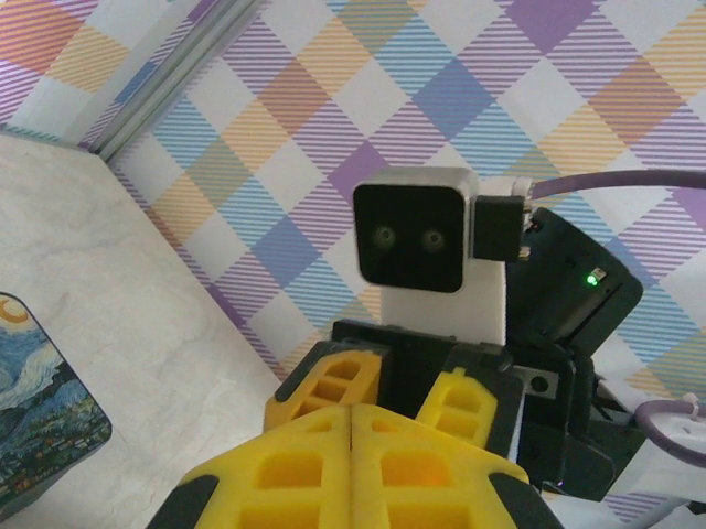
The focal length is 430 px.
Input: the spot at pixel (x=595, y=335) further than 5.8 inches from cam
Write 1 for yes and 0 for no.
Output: 1
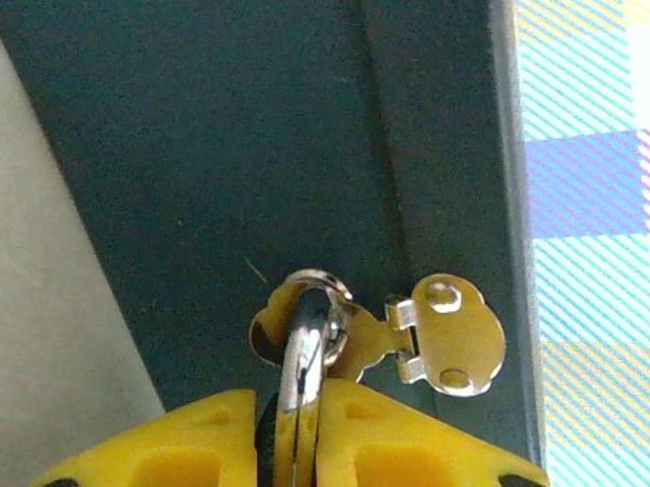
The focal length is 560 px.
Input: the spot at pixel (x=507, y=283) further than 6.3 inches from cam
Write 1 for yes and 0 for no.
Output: 0
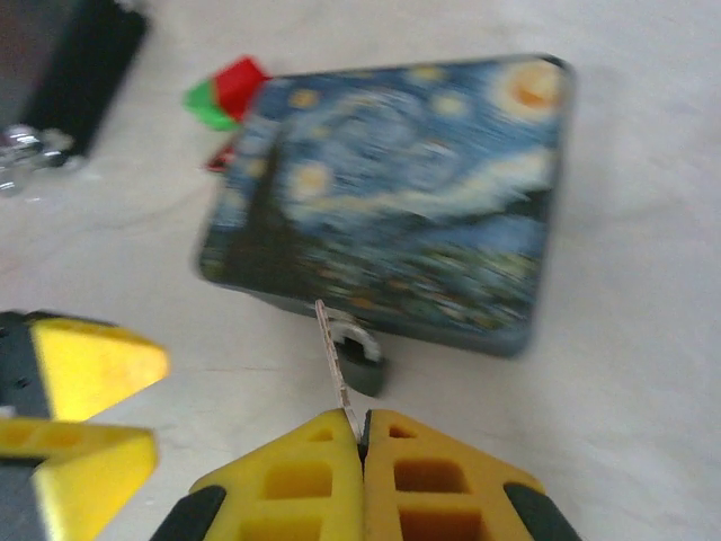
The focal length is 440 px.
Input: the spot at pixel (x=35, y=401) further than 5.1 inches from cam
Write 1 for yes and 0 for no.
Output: 1
